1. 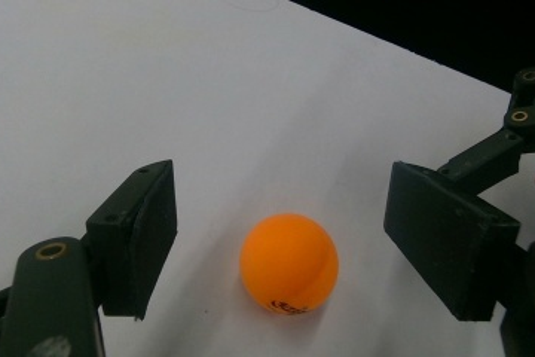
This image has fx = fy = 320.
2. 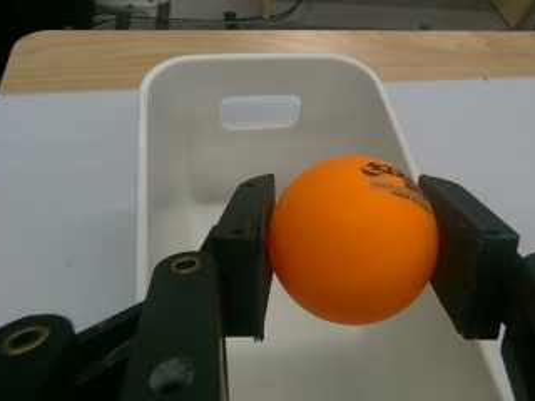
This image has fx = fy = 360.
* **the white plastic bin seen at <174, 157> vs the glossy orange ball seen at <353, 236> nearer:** the glossy orange ball
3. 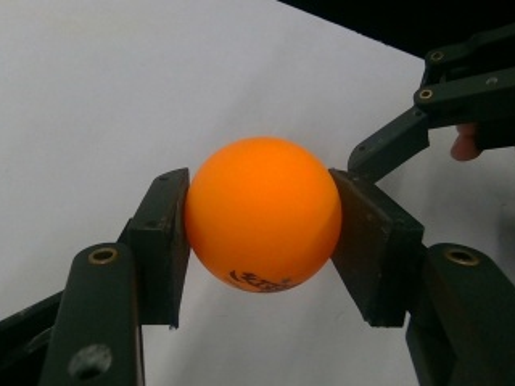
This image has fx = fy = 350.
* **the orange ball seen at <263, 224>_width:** 3.4 cm
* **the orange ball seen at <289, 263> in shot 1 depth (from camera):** 11.6 cm
